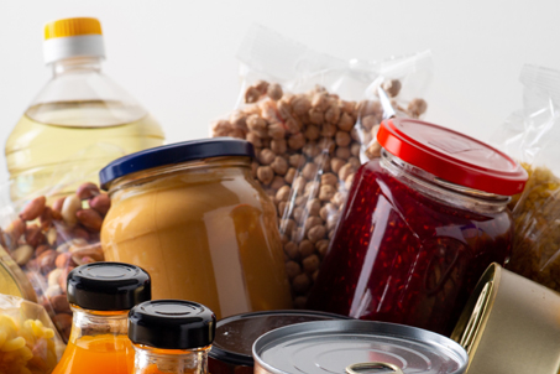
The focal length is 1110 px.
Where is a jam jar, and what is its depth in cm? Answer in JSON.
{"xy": [418, 227], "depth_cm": 57.1}
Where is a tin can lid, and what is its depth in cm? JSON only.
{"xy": [361, 356], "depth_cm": 47.1}
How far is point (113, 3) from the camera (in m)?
0.944
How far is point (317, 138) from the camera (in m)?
0.703
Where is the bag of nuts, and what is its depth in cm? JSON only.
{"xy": [314, 133], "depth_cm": 69.9}
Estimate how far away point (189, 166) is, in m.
0.611
